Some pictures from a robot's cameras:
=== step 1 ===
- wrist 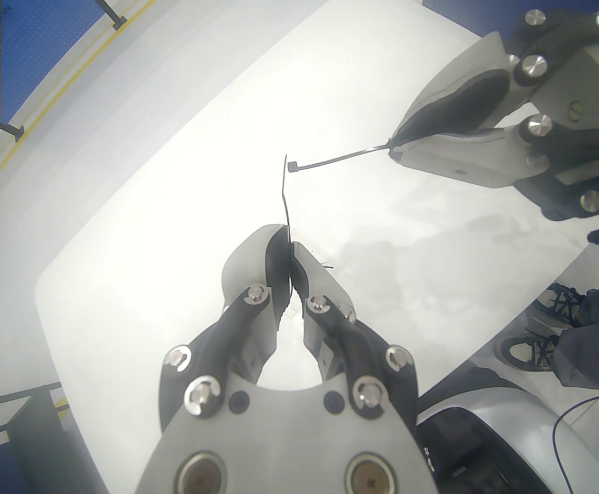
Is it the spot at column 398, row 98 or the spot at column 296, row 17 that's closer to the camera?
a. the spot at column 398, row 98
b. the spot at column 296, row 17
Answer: a
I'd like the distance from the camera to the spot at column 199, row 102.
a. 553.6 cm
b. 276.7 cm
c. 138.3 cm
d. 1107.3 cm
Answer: c
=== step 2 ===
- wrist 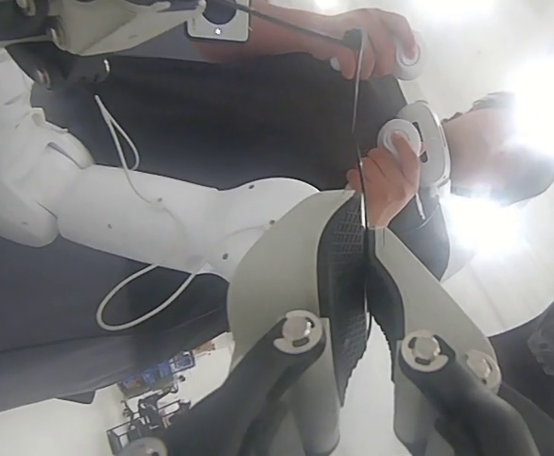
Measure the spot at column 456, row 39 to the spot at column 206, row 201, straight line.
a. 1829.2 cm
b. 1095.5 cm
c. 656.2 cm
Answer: c
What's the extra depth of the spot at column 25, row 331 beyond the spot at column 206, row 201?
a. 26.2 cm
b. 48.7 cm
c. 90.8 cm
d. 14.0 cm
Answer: d
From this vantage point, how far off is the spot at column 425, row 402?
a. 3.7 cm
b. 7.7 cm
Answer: b
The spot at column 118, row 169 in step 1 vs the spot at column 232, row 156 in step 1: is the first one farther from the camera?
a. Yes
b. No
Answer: a
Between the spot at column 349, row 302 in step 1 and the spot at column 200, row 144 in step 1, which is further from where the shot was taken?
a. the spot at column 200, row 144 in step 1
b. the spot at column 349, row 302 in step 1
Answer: a
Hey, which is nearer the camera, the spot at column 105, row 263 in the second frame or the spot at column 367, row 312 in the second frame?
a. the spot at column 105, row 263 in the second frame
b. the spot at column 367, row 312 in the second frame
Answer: b
